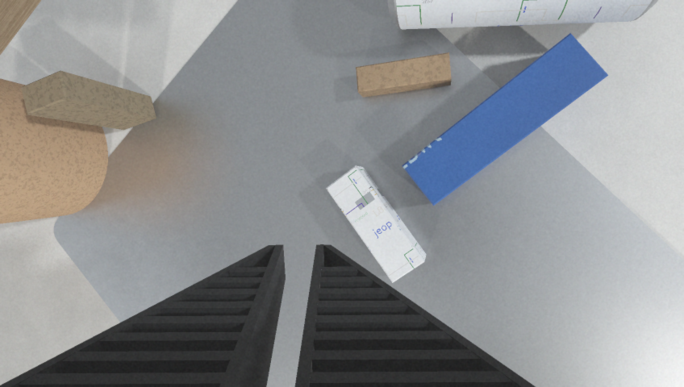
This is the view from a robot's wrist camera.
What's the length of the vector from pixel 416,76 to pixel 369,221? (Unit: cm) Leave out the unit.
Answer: 8.7
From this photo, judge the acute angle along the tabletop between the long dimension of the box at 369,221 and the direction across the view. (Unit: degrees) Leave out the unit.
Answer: 54
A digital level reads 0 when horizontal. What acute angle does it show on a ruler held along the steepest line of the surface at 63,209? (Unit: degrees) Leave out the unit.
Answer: 87
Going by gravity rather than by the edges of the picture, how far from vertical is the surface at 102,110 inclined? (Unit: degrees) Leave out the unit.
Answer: 1
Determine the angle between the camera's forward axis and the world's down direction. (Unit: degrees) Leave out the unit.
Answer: 14
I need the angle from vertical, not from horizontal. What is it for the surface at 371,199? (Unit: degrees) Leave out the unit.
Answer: 89
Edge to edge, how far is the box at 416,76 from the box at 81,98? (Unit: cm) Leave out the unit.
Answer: 15.1
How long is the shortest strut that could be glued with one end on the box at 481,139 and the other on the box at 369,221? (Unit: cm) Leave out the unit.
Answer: 2.2
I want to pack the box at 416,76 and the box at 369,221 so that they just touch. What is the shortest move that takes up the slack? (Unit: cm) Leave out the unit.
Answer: 4.4
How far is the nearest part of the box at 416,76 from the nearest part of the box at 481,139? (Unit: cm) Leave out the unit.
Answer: 2.3
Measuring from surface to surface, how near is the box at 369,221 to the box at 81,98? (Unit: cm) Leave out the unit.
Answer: 14.3
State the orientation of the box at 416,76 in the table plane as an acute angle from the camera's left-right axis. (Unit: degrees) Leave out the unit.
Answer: 5
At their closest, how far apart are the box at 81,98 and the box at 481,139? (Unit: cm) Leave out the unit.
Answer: 18.3
